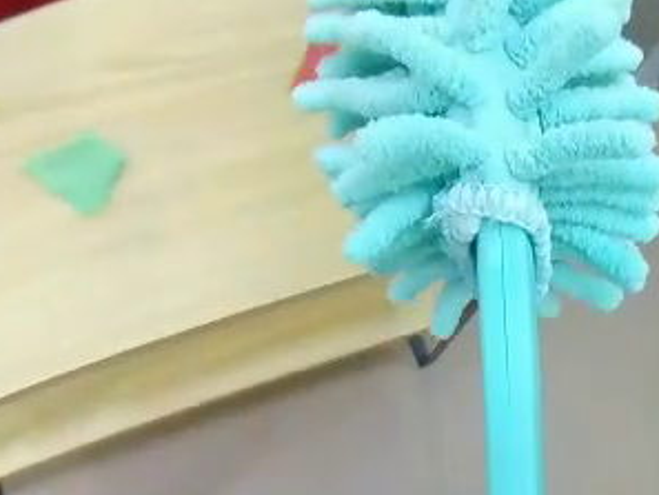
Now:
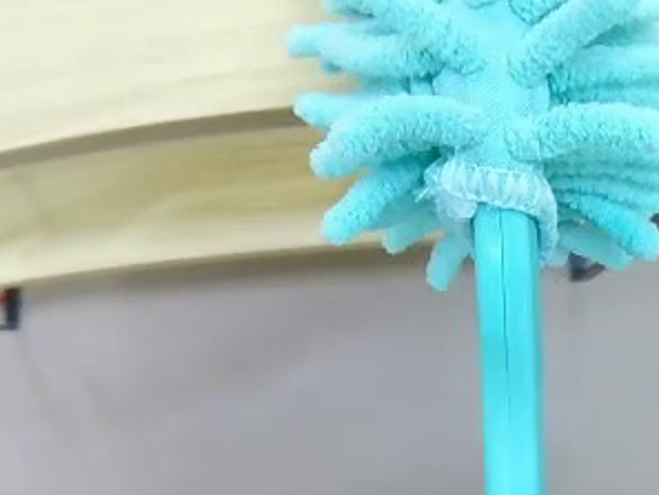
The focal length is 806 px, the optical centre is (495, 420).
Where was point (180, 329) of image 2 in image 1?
[137, 481]
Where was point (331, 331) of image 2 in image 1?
[252, 453]
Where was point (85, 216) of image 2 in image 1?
[73, 405]
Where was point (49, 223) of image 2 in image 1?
[47, 416]
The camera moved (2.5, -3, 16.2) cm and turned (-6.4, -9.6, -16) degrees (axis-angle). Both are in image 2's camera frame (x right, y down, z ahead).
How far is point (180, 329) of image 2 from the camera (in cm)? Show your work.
Match in image 1: (137, 481)
Lens distortion: too large to triangulate
Estimated depth ≈ 50.9 cm
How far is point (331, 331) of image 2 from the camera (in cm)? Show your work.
Match in image 1: (252, 453)
Lens distortion: too large to triangulate
Estimated depth ≈ 52.0 cm
